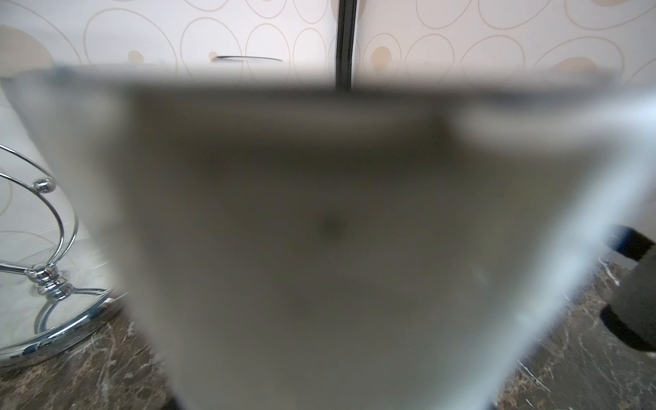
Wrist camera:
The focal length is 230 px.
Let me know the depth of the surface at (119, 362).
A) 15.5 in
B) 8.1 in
B
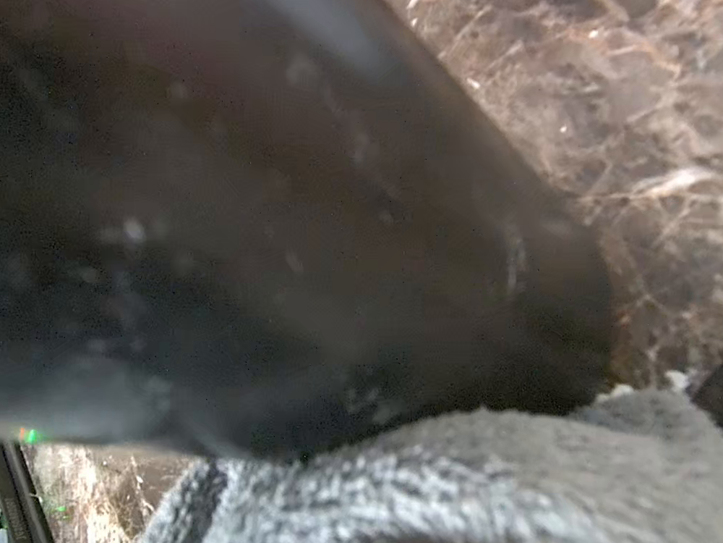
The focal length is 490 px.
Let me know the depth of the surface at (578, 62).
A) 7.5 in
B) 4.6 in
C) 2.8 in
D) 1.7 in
B
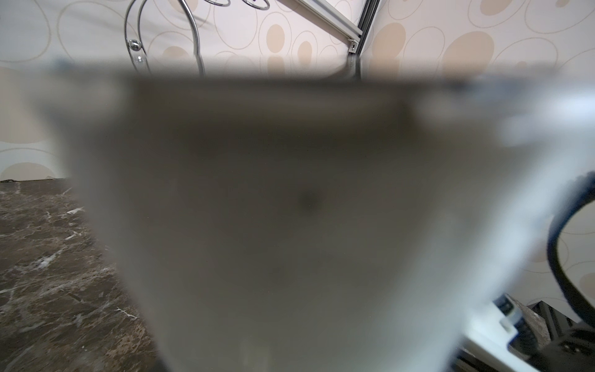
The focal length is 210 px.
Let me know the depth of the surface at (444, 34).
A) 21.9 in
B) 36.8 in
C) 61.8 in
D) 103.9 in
A
